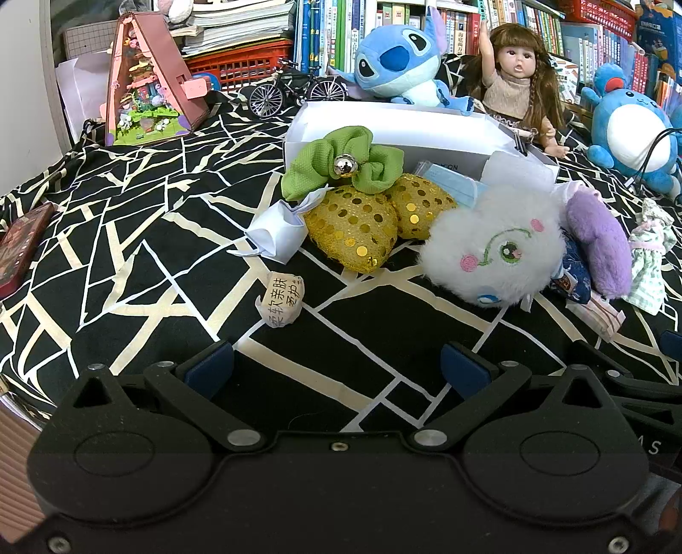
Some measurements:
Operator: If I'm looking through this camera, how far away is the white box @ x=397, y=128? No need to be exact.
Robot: 42 centimetres
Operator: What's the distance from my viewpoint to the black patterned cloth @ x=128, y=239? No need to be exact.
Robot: 22 centimetres
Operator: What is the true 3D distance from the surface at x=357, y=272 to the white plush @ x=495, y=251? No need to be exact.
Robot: 8 centimetres
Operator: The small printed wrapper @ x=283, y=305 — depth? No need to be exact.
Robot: 16 centimetres
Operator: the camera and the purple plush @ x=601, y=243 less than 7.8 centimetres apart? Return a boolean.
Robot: false
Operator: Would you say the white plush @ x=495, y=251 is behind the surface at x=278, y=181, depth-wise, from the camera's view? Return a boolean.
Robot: false
